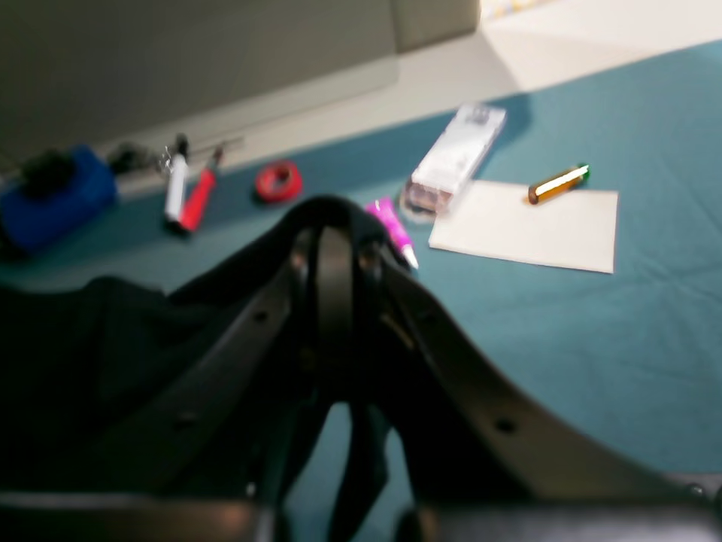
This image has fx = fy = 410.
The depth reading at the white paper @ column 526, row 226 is 354 mm.
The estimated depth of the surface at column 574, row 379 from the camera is 277 mm.
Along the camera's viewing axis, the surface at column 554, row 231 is 346 mm out.
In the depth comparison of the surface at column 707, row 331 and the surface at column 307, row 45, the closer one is the surface at column 707, row 331.
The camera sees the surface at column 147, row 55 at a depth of 476 mm.
